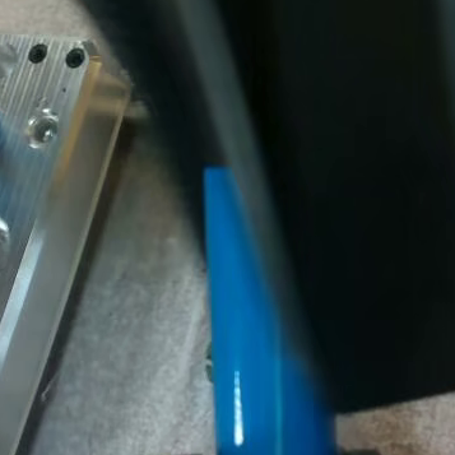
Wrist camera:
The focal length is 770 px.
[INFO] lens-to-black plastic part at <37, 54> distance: 37.4 centimetres
